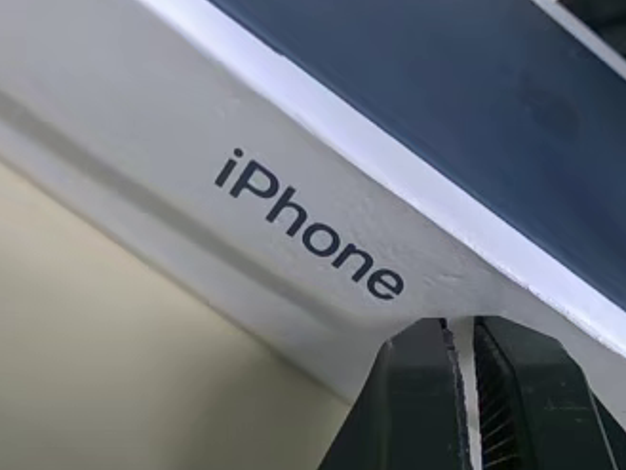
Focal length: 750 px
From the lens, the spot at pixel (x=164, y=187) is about four inches away.
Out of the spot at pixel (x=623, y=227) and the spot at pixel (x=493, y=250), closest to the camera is the spot at pixel (x=493, y=250).
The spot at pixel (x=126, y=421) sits four inches from the camera.
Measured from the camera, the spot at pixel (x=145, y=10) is four inches away.
